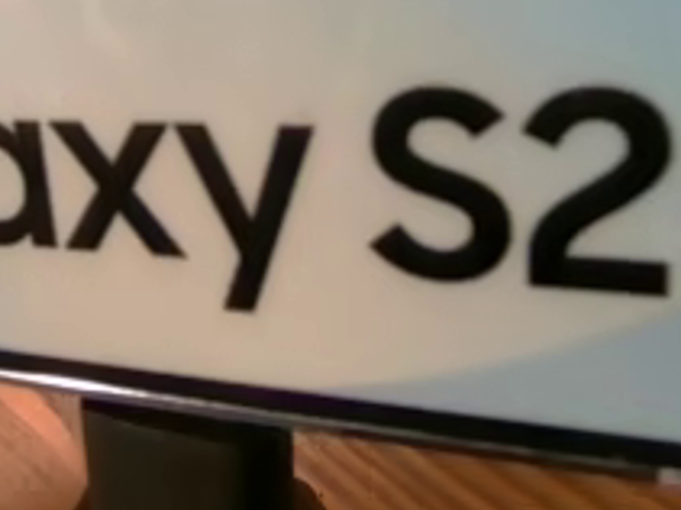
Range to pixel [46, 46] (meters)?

That's 0.058 m.

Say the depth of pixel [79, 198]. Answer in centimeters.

The camera is 6.1 cm from pixel [79, 198].

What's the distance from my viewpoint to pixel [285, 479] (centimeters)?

It's about 7.1 cm away.

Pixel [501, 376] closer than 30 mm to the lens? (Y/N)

N.

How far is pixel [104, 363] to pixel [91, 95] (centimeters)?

The distance is about 1.7 cm.

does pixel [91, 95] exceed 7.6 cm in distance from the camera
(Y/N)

N.

